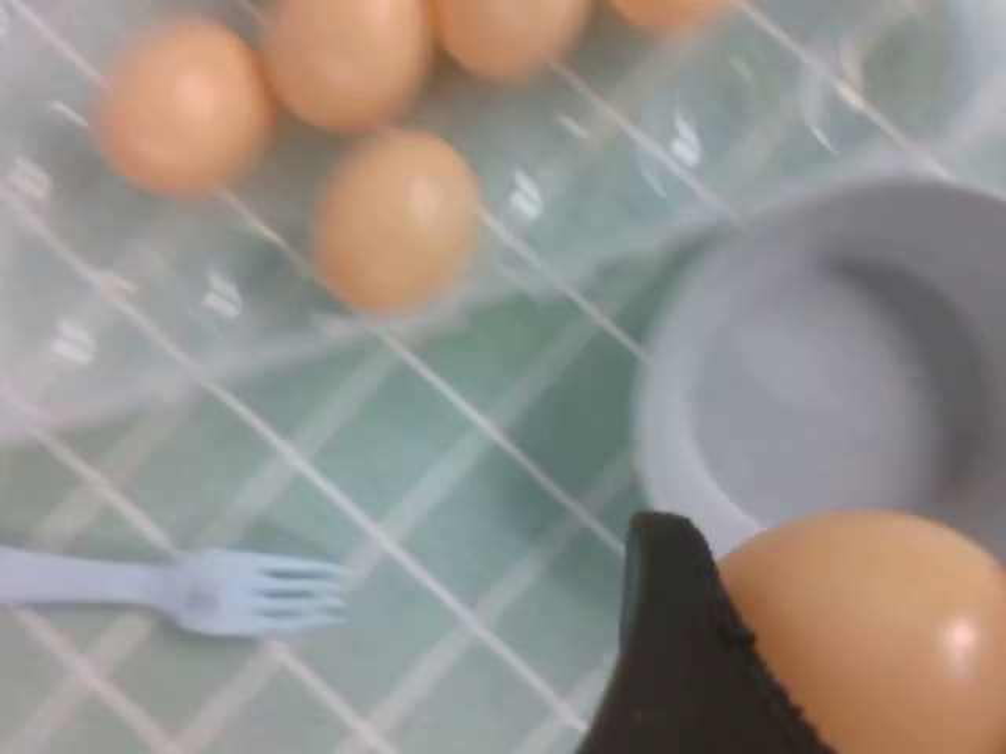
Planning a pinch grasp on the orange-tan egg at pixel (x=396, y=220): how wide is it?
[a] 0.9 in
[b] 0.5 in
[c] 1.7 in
c
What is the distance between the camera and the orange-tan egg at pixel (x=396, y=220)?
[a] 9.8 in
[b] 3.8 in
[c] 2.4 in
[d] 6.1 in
a
